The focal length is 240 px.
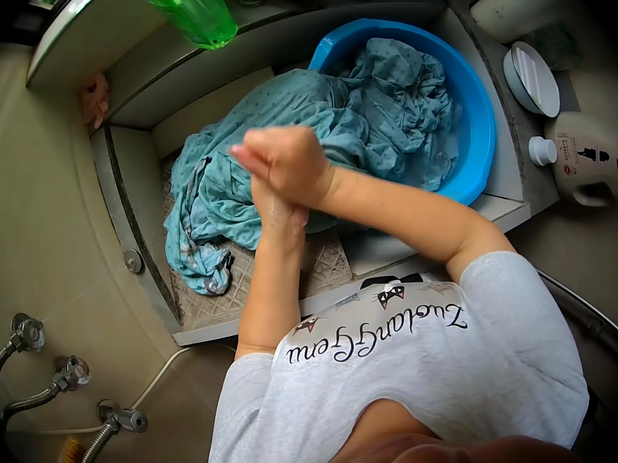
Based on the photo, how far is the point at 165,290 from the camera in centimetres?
38.2

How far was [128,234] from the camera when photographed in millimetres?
337

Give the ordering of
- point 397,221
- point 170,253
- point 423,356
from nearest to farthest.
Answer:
point 423,356 < point 397,221 < point 170,253

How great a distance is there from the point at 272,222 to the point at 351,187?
97 mm

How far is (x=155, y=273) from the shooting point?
37.1 cm

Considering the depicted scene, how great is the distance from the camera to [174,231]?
1.150ft

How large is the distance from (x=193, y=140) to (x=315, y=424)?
46.2 centimetres

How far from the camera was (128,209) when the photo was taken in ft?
1.110

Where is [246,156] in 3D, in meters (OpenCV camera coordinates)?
(-0.060, -0.073, 0.215)

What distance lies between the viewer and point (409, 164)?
43.7 centimetres

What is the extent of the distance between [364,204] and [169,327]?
0.411 metres

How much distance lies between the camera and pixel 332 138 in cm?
29.0

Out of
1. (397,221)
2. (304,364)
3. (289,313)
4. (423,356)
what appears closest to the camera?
(423,356)

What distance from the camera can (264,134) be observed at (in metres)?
0.212

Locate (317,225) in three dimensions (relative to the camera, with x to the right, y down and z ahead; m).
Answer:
(0.013, -0.009, 0.366)

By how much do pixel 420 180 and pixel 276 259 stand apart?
343 mm

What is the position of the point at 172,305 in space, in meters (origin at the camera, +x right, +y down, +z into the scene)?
(-0.260, 0.139, 0.384)

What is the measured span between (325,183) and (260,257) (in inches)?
4.81

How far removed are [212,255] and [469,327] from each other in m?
0.377

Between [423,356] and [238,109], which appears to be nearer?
[423,356]

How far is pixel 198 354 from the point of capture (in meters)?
0.458

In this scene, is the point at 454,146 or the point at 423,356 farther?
the point at 454,146

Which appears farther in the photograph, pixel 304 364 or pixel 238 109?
pixel 238 109
